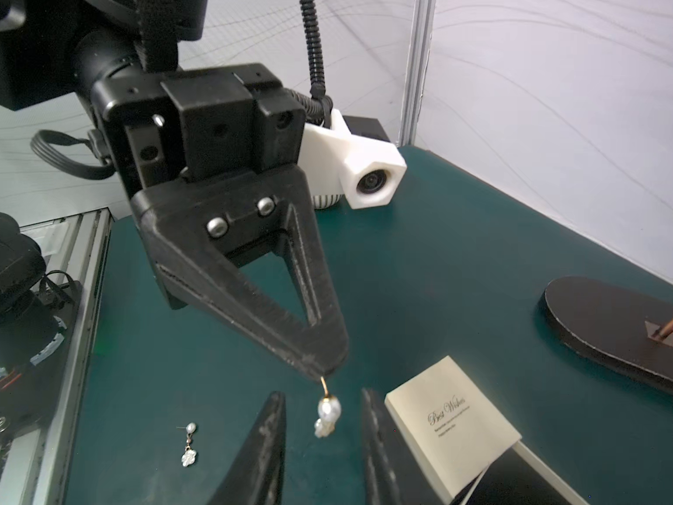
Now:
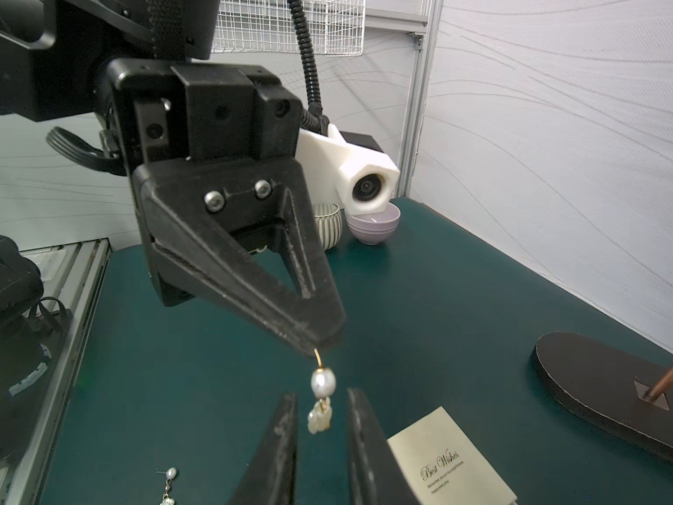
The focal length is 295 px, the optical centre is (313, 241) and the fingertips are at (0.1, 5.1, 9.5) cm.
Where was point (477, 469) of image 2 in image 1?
[484, 412]
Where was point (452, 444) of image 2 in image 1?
[459, 390]
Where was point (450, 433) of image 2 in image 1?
[457, 381]
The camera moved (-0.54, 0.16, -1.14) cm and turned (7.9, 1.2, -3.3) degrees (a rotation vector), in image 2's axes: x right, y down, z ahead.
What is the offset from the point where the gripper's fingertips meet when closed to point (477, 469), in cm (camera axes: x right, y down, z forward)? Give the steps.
Same point in image 1: (484, 412)
Lens distortion: small, but non-square pixels can throw off triangulation
Depth by eye ≈ 25.7 cm
Right of the camera ≈ 14.3 cm
Down from the camera ≈ 18.5 cm
Offset = (right, down, depth) − fingertips = (14.3, 18.5, 25.7) − (0.1, 5.1, 9.5) = (14.2, 13.4, 16.2) cm
Would closing now pinch that exact spot? no
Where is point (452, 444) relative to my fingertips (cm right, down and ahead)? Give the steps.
Same point in image 1: (459, 390)
Lens distortion: small
With the camera's turn undone = (459, 390) rotated by (-7.9, -1.2, 3.3) degrees = (453, 452)
Shift in y = 452 − 444 = 8 px, too small to triangulate
Depth by eye ≈ 27.3 cm
Right of the camera ≈ 12.9 cm
Down from the camera ≈ 17.5 cm
Offset = (right, down, depth) − fingertips = (12.9, 17.5, 27.3) − (0.1, 5.1, 9.5) = (12.8, 12.4, 17.8) cm
Would closing now pinch that exact spot? no
